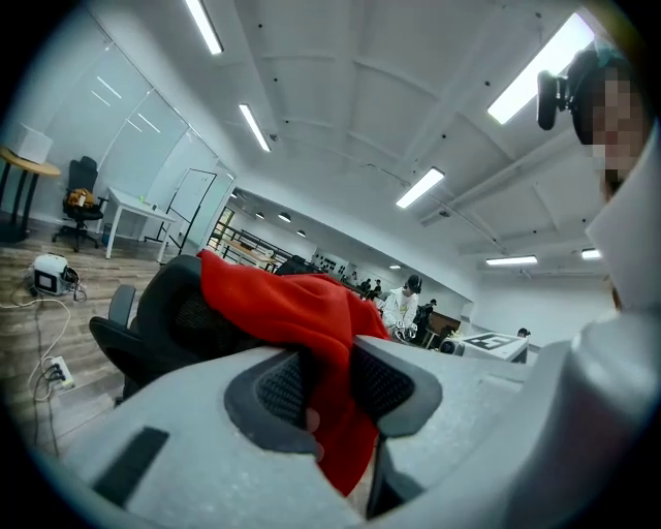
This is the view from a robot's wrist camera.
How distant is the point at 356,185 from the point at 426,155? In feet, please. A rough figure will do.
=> 7
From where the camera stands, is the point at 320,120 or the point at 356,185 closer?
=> point at 320,120
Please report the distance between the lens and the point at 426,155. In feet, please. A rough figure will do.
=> 8
